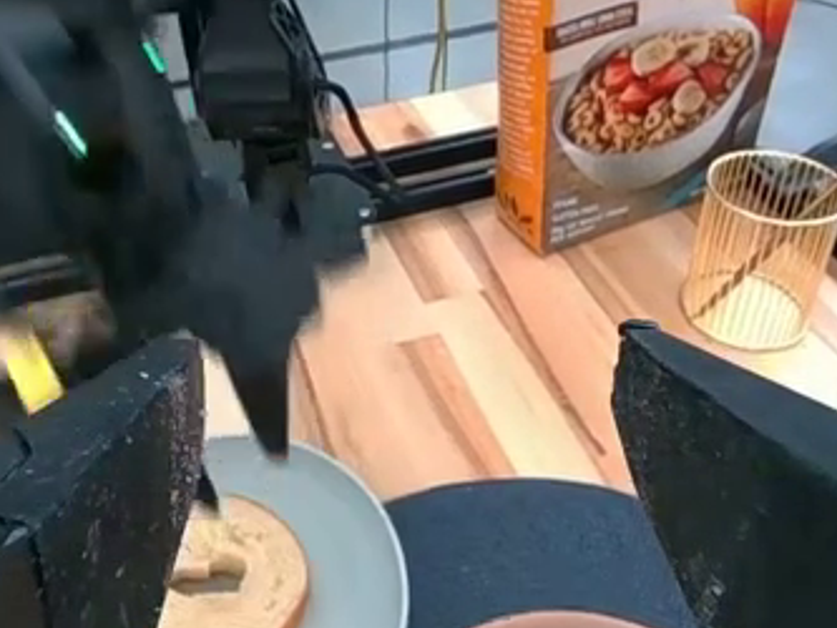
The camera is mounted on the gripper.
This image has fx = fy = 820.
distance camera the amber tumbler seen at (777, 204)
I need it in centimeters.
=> 51.4 centimeters
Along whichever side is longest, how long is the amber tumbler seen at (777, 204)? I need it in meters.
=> 0.126 meters
